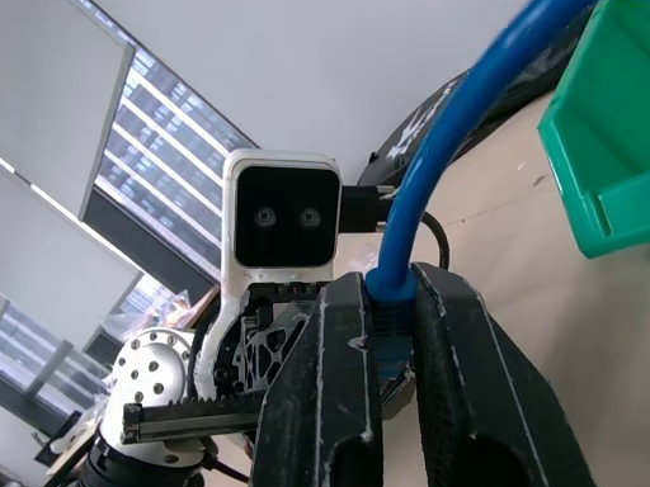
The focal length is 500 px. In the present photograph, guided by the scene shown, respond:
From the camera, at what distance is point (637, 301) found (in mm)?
207

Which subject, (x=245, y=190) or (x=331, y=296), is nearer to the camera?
(x=331, y=296)

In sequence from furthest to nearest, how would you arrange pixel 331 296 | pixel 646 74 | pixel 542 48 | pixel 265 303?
pixel 646 74
pixel 265 303
pixel 331 296
pixel 542 48

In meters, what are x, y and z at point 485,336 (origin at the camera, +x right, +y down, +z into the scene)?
(0.023, 0.013, 0.070)

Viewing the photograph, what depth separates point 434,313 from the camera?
0.251 ft

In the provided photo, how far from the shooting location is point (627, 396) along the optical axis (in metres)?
0.184

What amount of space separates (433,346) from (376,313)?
0.77 inches

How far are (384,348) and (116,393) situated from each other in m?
0.221

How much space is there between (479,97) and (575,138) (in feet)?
0.587

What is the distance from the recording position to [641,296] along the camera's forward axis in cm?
20.7

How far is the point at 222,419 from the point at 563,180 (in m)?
0.171

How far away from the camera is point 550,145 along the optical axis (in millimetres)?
220

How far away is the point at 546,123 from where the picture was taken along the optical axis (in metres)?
0.221

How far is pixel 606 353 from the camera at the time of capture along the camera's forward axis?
20.5cm

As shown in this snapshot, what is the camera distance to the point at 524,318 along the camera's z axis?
0.264m

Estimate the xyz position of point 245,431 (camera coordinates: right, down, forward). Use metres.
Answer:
(-0.025, 0.061, 0.162)

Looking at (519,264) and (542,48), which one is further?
(519,264)

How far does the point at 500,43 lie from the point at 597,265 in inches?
8.48

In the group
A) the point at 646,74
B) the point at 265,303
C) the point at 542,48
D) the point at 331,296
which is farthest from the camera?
the point at 646,74

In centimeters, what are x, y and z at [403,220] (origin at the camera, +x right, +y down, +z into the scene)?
(1.3, -0.4, 8.2)

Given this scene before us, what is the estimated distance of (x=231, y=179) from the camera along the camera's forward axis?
0.193 metres

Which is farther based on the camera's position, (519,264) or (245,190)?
(519,264)

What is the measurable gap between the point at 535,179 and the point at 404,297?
31.5cm
